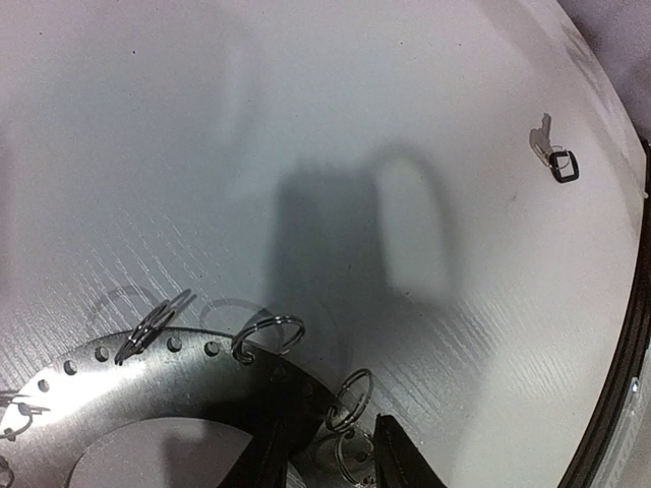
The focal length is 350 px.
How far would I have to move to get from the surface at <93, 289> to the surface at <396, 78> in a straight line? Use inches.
About 5.9 in, straight-line.
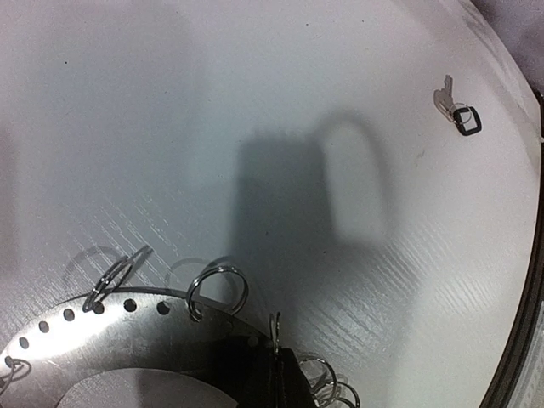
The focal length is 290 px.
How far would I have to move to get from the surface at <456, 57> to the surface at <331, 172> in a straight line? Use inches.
About 8.4 in, straight-line.
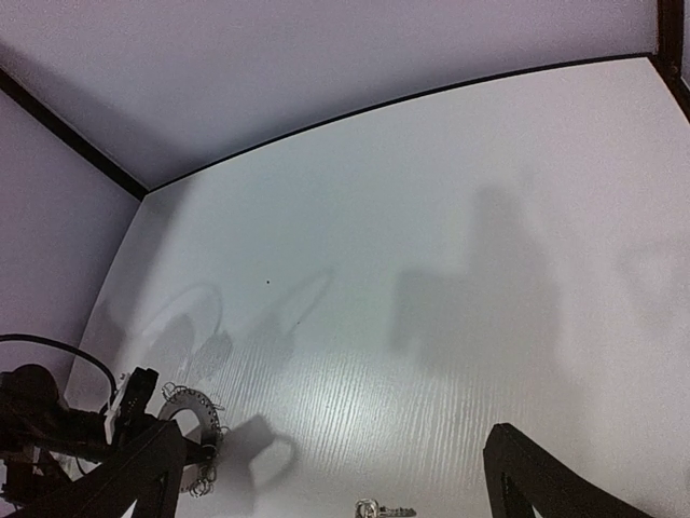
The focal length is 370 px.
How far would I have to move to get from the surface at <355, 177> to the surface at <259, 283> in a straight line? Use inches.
About 7.4 in, straight-line.
